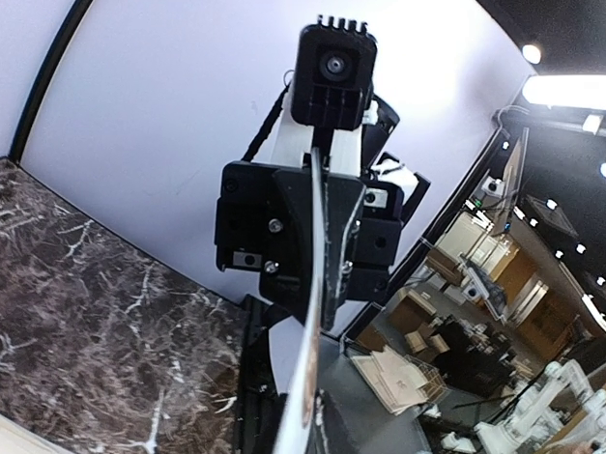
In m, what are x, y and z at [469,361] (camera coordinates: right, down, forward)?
(1.748, 1.406, 2.986)

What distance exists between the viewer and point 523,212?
16.924 ft

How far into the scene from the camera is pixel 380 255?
0.607ft

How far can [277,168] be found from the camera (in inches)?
6.58

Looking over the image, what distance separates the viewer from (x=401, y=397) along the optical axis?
76.7 centimetres

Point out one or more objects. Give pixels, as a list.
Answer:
- sheet [310,364]

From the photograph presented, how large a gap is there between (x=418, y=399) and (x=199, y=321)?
0.63m

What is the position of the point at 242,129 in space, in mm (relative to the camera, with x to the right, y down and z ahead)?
(-129, -206, 676)

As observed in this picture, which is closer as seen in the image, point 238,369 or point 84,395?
point 84,395

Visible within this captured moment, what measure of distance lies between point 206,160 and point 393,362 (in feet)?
2.54

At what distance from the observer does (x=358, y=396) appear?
68.2cm

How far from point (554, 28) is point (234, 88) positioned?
2.64 m

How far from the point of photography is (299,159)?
0.19 meters

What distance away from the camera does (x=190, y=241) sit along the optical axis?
746mm

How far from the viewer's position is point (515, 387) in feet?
10.62

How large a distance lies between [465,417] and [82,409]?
3.35 metres

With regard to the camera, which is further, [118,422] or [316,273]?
[118,422]

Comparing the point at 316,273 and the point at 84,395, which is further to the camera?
the point at 84,395
